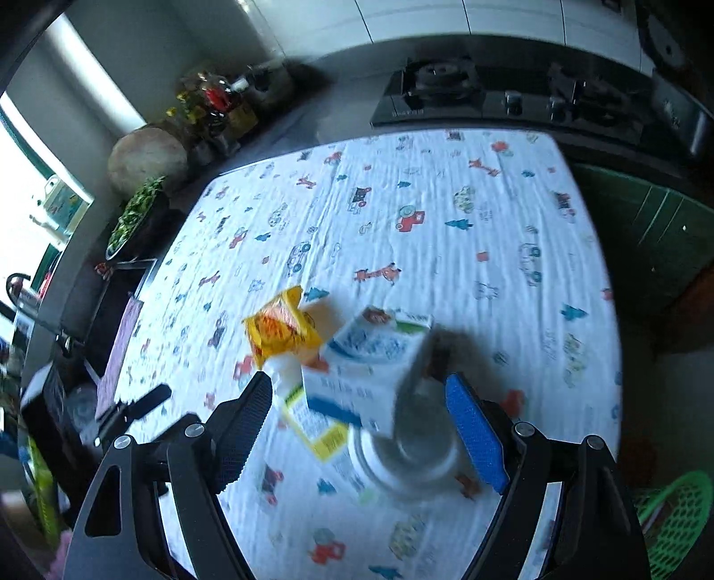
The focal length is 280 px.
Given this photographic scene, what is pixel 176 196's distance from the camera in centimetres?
70.0

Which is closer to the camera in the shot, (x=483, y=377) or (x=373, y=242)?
(x=483, y=377)

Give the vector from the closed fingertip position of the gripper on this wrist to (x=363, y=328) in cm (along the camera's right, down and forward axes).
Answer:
(0.5, -1.7, 8.6)

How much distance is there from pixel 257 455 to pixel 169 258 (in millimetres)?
482

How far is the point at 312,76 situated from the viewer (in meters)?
0.73

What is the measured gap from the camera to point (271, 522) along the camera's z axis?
0.685ft

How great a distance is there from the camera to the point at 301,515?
0.21 m

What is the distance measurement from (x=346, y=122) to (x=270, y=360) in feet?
1.82

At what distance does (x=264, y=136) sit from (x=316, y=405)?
774 mm

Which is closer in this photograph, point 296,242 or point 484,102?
point 296,242

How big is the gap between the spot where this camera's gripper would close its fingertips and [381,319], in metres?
0.11

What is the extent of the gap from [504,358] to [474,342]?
1.32 inches

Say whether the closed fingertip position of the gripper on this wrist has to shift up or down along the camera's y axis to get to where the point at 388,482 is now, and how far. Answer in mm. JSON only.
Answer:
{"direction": "down", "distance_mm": 81}

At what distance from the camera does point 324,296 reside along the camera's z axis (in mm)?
311

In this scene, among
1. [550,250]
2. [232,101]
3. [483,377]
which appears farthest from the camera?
[232,101]

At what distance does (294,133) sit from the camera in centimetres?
59.7

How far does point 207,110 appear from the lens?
0.64 metres

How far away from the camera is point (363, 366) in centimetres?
16.9

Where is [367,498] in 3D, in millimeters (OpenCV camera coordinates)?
(8, 136, 157)

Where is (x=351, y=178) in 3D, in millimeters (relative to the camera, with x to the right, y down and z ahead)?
(-6, -194, 397)

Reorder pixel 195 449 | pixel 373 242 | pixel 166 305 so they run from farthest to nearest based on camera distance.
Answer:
pixel 166 305 → pixel 373 242 → pixel 195 449

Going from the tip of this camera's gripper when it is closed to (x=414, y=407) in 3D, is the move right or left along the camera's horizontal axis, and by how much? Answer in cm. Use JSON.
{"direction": "right", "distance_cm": 4.2}

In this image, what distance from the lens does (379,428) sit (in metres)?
0.16

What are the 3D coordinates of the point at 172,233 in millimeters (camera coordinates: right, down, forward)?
(-470, -180, 578)

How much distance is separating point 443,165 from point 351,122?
0.31m

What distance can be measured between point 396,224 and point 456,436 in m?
0.24

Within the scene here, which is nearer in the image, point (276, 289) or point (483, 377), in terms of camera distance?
point (483, 377)
